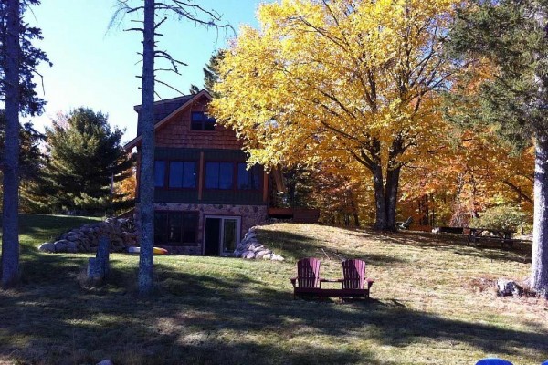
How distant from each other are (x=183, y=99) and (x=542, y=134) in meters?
18.4

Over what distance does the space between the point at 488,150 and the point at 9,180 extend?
16.0 m

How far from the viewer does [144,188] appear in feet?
31.2

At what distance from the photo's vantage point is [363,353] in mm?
6555

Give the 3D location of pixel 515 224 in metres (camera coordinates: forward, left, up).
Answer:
(21.14, -11.02, -1.90)

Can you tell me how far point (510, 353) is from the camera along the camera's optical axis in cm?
687

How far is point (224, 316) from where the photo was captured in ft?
27.0

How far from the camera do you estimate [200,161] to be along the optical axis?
22.7m

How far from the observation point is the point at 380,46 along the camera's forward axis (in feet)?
54.0

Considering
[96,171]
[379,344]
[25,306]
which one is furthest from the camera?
[96,171]

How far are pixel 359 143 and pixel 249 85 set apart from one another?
4.86m

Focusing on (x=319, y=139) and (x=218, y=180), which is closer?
(x=319, y=139)

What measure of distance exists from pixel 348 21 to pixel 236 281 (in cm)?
1120

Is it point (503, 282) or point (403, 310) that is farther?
point (503, 282)

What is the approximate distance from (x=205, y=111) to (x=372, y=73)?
8.62 m

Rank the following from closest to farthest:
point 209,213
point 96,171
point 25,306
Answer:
point 25,306
point 209,213
point 96,171

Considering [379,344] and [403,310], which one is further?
[403,310]

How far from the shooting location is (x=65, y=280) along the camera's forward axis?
411 inches

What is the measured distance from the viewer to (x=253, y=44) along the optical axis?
17.7m

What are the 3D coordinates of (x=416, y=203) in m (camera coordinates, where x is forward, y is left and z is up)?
(35.12, -10.84, -1.56)

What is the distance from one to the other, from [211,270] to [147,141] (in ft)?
12.6

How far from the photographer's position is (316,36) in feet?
57.9

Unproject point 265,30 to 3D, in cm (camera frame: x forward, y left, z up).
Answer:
(1808, 34, 593)
